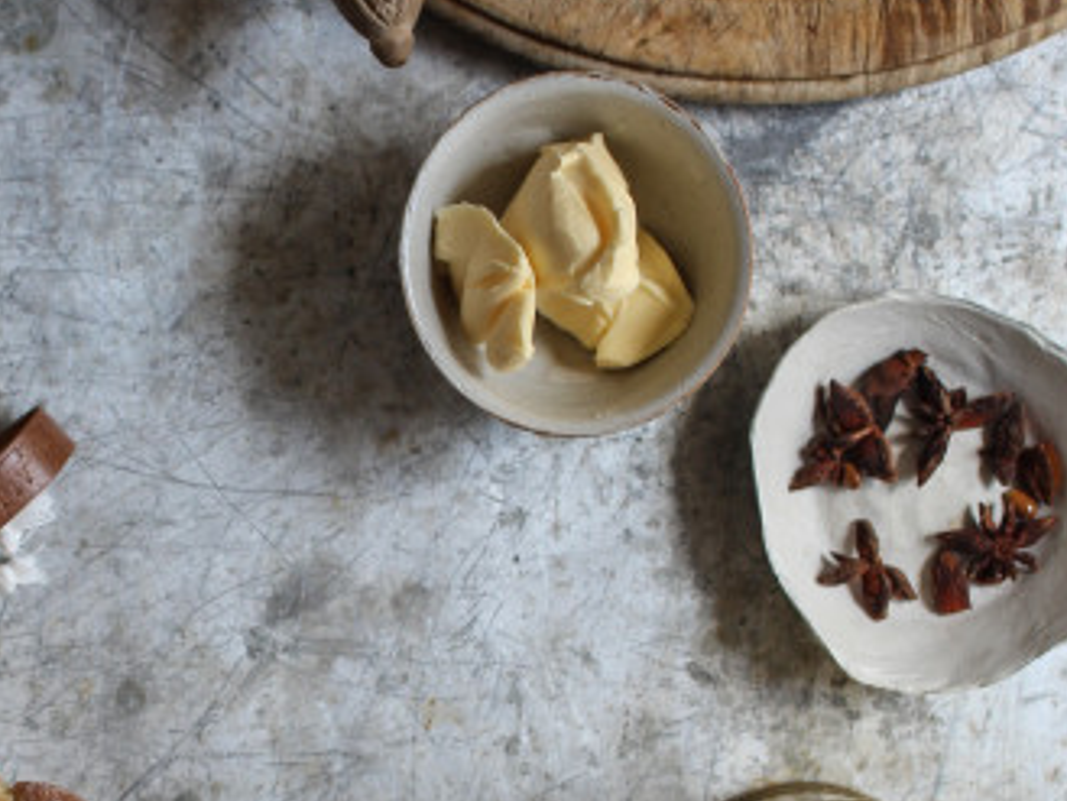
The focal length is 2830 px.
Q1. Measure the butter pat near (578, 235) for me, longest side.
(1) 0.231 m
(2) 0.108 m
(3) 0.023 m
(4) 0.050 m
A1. 4

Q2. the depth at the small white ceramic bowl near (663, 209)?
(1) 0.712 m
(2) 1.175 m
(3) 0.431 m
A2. 1

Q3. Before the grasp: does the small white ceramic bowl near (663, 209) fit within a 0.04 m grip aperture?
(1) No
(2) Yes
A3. 1

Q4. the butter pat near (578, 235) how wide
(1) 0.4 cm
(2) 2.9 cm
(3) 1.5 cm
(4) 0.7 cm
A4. 2

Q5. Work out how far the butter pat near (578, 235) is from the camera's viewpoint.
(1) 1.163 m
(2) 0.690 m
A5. 2

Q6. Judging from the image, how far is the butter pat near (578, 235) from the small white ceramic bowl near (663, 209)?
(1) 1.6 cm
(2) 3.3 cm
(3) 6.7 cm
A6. 2

